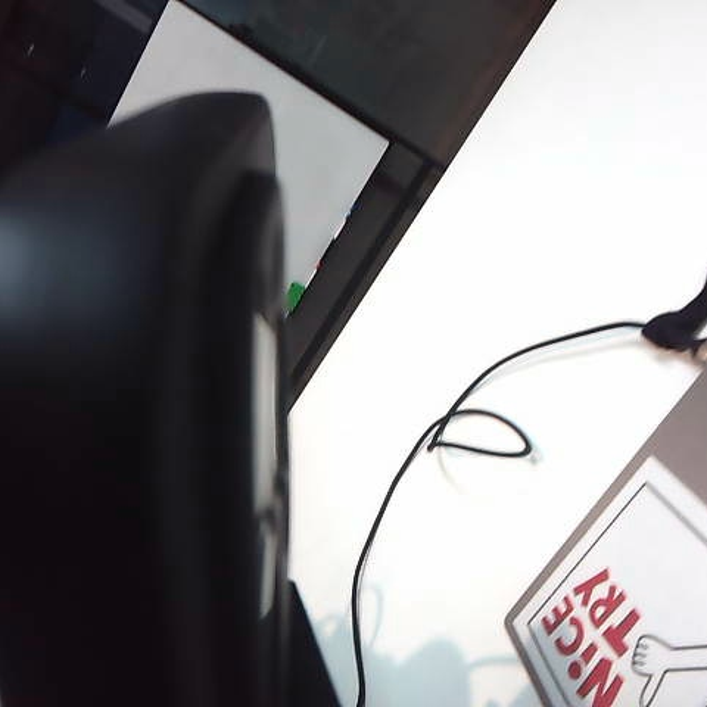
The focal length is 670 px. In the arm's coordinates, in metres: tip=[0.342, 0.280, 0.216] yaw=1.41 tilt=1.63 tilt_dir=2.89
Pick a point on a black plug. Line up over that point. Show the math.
Black plug: at (703, 302)
Spot straight below the gripper: right of the image
Offset right in the image ≈ 0.076 m (as if seen from straight overhead; perspective puts the point's pixel left of the landing spot)
Offset up in the image ≈ 0.213 m
Image right, in the arm's axes = (cos(yaw), sin(yaw)) = (cos(1.41), sin(1.41)) = (0.160, 0.987)
Image up, in the arm's axes = (-sin(yaw), cos(yaw)) = (-0.987, 0.160)
Move = offset right · image right + offset up · image up = 0.076 · (0.160, 0.987) + 0.213 · (-0.987, 0.160) = (-0.198, 0.109) m
Target = tip + move = (0.342, 0.280) + (-0.198, 0.109) = (0.144, 0.389) m
Length of the move = √((-0.198)² + 0.109²) = 0.226 m
Already lined up (within 0.02 m)? 0.226 ≥ 0.02, so no
